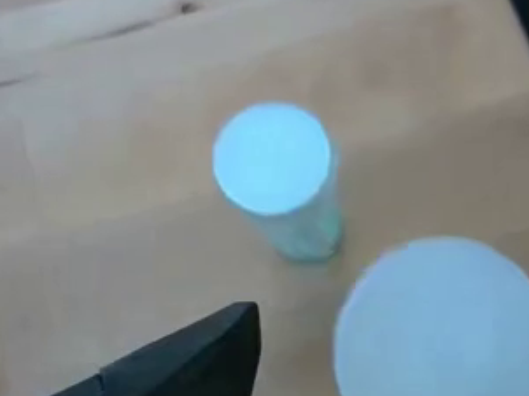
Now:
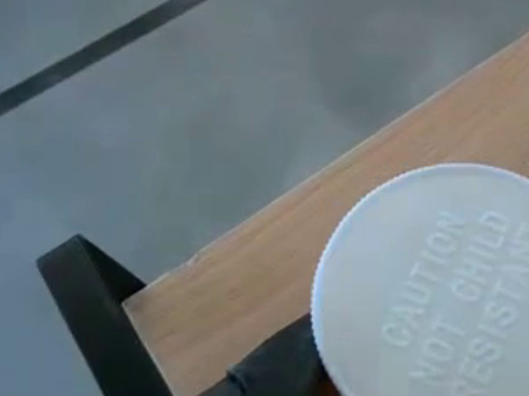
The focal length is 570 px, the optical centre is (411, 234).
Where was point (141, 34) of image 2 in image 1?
out of view
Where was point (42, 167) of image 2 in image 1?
out of view
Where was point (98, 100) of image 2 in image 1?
out of view
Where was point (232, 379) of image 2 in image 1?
on the gripper
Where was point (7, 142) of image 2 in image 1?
out of view
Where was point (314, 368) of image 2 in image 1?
on the gripper
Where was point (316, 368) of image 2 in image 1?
on the gripper
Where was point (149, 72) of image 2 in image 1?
out of view
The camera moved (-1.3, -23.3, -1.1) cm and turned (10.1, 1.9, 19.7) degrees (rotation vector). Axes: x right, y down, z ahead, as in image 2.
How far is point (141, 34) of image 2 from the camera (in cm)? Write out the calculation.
In image 1: out of view, so can't triangulate
Depth by eye ≈ 157.8 cm
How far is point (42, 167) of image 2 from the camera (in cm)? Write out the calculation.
In image 1: out of view, so can't triangulate
Depth by eye ≈ 141.7 cm
